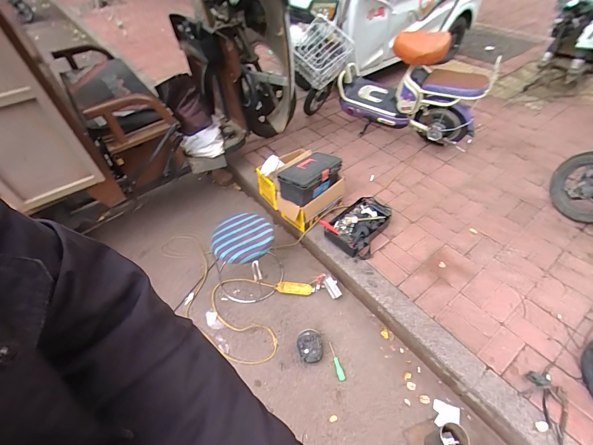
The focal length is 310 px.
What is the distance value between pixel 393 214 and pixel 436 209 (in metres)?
0.252

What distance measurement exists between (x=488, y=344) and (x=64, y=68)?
7.606 feet

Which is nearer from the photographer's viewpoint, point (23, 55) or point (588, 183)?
point (23, 55)

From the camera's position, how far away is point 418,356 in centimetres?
128.8

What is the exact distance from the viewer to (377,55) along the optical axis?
87.86 inches

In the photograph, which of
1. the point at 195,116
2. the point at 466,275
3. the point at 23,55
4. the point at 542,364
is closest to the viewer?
the point at 23,55

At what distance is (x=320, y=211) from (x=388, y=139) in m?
0.919

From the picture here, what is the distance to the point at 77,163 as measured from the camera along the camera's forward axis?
1.114m

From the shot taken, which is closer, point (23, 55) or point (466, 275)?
point (23, 55)

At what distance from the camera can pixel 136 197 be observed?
5.348 feet

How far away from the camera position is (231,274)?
1577mm

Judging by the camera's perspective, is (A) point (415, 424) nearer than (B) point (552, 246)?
Yes

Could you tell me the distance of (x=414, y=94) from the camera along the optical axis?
176.0 centimetres

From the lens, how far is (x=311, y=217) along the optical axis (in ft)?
5.367

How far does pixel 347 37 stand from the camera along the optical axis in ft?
5.369

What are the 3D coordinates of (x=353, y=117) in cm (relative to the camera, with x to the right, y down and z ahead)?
(41.1, -75.4, 220.0)

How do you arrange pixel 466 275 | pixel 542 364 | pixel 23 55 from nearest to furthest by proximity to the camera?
pixel 23 55, pixel 542 364, pixel 466 275

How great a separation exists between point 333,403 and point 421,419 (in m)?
0.335

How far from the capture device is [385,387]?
1.256 m

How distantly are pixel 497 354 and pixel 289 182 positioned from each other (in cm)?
110.8

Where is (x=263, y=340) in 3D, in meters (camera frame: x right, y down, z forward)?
(-0.149, 0.532, 1.381)

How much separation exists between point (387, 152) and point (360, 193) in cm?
48.4

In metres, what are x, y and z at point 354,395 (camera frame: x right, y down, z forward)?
(0.238, 0.704, 1.244)
